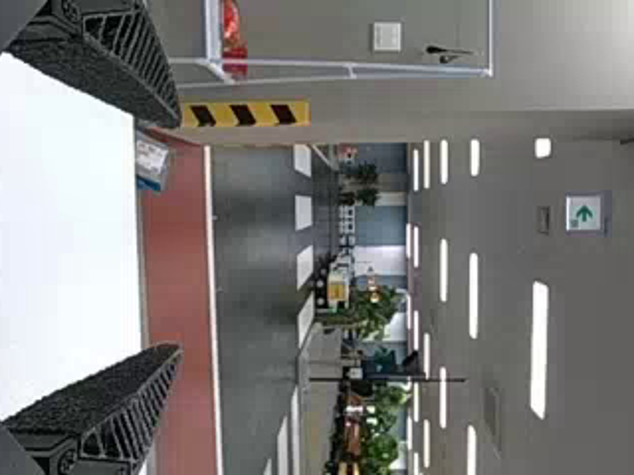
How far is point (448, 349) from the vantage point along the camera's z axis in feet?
26.755

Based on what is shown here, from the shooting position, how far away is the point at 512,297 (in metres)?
4.652

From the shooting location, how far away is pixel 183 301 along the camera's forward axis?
103.83 inches

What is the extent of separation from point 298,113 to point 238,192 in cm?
190.5

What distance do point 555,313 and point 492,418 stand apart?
234.8 cm

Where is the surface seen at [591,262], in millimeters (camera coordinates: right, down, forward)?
(1987, 180, 2942)

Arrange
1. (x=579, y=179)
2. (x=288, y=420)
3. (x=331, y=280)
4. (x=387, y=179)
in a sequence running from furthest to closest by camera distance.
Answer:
(x=387, y=179) > (x=331, y=280) > (x=288, y=420) > (x=579, y=179)

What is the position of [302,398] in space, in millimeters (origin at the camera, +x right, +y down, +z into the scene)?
(-214, 2480, 6626)

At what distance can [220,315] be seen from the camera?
3.296 m

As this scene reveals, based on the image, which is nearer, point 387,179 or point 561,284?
point 561,284

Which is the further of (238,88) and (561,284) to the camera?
(561,284)

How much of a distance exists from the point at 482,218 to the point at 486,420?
2.680 m

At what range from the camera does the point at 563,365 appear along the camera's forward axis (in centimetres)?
340.3

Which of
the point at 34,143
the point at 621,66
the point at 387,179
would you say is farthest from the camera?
the point at 387,179

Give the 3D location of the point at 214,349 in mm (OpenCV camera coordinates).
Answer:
(-721, 801, 3135)

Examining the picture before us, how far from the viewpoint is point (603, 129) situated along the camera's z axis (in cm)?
221.1

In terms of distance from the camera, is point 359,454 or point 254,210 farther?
point 359,454

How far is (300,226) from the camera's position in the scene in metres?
7.018

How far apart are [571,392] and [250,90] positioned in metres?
3.277

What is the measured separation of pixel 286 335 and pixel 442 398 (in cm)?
435.7

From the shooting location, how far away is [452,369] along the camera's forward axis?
25.416 ft

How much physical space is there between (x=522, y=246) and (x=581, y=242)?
1239mm

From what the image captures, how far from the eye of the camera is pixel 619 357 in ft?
8.583
